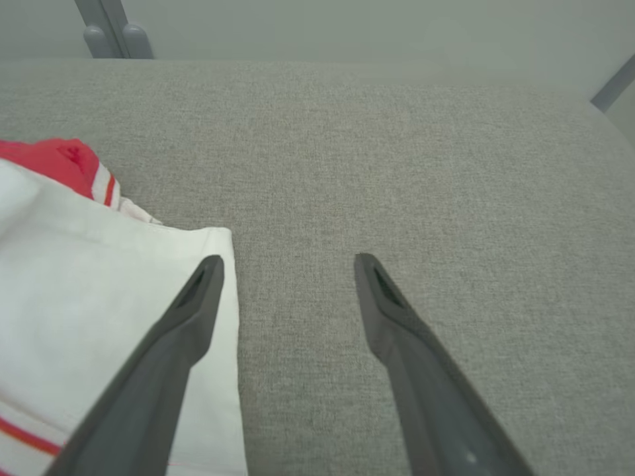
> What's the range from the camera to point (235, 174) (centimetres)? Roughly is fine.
Maybe 21 cm.
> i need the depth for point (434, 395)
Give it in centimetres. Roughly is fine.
About 7 cm from the camera.
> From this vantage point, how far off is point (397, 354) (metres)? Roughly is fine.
Close to 0.08 m.
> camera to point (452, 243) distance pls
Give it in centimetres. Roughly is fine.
Maybe 21 cm.
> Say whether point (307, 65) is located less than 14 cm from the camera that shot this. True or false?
false
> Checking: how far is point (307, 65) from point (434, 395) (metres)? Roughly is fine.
Roughly 0.30 m in a straight line.
